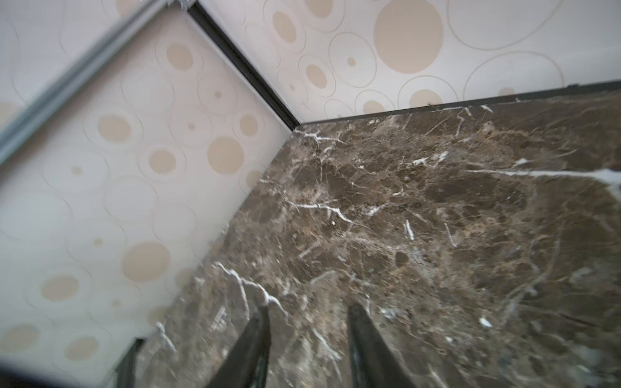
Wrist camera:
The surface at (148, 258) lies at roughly 57.4 centimetres from the camera.
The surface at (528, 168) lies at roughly 21.5 centimetres from the camera.
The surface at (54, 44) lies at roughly 42.7 centimetres from the camera.
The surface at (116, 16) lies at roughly 46.8 centimetres from the camera.
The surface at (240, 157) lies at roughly 66.8 centimetres from the camera.
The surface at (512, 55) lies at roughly 26.6 centimetres from the camera.
